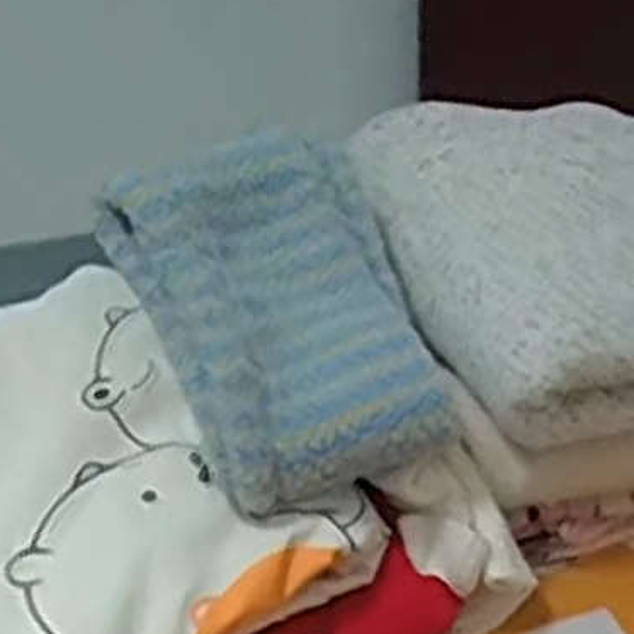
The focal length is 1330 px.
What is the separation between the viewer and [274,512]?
702mm

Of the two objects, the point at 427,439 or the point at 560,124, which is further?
the point at 560,124

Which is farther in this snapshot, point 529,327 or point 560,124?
point 560,124

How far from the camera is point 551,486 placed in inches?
30.45

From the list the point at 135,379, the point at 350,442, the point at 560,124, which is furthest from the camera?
the point at 560,124

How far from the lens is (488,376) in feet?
2.43

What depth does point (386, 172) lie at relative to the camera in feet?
2.76

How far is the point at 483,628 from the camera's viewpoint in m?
0.74

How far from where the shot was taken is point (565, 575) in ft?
2.56

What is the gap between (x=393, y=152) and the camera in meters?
0.85

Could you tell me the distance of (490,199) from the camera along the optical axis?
2.618ft

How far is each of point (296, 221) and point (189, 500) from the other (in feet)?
0.54

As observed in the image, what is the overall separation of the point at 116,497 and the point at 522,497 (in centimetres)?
23.1

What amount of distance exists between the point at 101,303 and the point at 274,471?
0.578 ft

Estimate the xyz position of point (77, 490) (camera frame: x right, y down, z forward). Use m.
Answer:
(-0.124, 0.090, 0.722)

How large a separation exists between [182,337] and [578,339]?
0.21 meters

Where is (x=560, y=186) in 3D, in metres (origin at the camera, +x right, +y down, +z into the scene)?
(0.147, -0.080, 0.799)

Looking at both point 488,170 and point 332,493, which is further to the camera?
point 488,170

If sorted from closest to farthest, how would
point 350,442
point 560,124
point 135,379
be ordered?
1. point 350,442
2. point 135,379
3. point 560,124

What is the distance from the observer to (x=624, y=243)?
2.543 feet

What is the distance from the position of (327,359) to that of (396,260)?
11.9 cm

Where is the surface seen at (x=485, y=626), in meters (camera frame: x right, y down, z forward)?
(0.093, 0.172, 0.739)

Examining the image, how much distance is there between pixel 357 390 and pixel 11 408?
19.2cm
